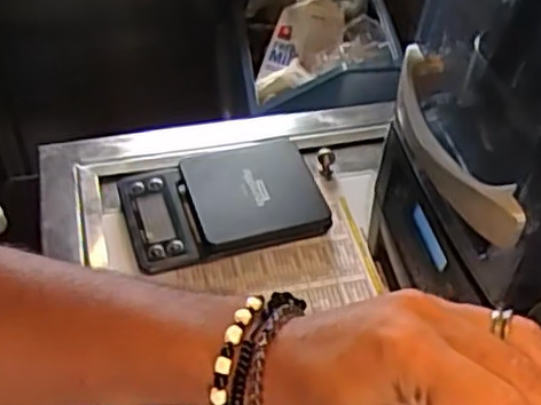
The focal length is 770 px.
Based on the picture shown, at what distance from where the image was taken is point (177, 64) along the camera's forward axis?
1.75 m

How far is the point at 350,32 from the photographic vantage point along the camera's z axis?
114.8 cm

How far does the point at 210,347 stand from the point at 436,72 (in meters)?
0.32

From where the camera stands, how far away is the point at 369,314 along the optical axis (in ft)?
1.06

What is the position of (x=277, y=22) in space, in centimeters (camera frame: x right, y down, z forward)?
(1.2, -30.3, 129.1)

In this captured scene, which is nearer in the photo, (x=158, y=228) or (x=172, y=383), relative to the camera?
(x=172, y=383)

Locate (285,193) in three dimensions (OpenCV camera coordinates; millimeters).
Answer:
(15, -9, 767)

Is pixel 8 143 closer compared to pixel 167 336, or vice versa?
pixel 167 336

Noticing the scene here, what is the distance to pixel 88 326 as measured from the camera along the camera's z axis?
1.164 feet

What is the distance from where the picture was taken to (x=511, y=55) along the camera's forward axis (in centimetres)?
64.0

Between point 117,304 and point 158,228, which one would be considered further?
point 158,228

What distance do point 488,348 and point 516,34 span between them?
392 millimetres

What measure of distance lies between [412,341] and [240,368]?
81 millimetres

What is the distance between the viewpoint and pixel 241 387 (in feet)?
1.11

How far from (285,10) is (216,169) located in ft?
1.92

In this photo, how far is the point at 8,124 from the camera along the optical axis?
151.6cm

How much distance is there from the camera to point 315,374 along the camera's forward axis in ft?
1.05

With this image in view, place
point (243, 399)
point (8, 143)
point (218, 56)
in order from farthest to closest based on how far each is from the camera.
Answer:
point (218, 56) > point (8, 143) > point (243, 399)

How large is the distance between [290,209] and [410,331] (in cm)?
45.7

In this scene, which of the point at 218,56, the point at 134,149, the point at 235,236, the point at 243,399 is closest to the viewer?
the point at 243,399

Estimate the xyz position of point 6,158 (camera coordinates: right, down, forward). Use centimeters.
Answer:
(-52.9, -8.8, 154.2)

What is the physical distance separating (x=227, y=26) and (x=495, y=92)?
3.331 ft

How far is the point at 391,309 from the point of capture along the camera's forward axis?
0.32 m
